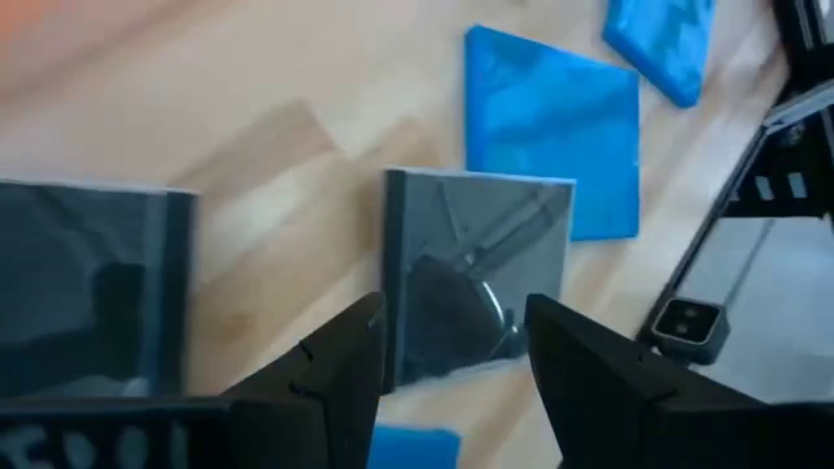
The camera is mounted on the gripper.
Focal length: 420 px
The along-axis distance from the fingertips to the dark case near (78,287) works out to 5 centimeters.
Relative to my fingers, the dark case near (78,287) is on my left.
